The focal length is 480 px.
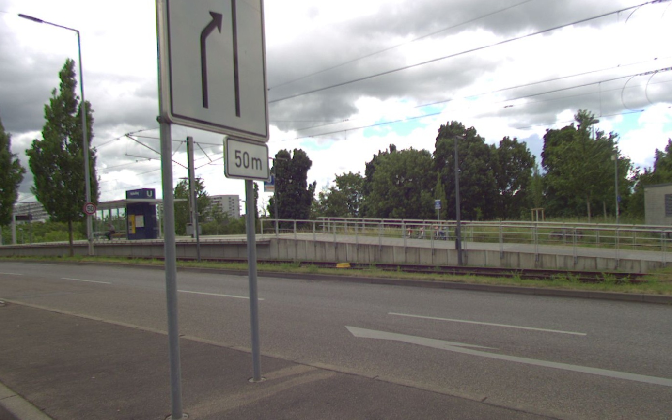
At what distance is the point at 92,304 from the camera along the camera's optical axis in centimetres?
1003

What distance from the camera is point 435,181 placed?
45314 millimetres

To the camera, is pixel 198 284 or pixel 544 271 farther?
pixel 544 271

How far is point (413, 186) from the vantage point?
4359 centimetres

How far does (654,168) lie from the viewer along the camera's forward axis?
42.3m

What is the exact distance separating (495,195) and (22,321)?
41.5 meters

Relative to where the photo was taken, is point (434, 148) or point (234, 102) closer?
point (234, 102)

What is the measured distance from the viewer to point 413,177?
44.1m

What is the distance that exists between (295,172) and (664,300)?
50.6 m

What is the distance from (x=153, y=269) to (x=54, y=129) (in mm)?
12680

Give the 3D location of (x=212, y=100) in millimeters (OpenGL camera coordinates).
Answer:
(-948, 821, -3754)

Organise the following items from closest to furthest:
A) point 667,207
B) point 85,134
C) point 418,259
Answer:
point 418,259
point 85,134
point 667,207

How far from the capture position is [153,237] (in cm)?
3472

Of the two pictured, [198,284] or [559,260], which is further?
[559,260]

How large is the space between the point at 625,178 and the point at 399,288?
24345 millimetres

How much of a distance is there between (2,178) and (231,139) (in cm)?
3555

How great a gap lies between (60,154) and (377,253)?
17340 millimetres

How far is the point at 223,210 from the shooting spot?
51.0 meters

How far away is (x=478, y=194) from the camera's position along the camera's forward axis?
143 ft

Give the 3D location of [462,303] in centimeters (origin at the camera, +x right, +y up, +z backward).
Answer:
(232, -168, -883)

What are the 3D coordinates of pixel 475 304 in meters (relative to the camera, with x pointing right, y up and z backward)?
(2.53, -1.68, -8.76)

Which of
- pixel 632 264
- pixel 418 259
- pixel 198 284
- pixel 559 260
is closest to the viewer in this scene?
pixel 198 284

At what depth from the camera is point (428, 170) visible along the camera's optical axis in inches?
1787
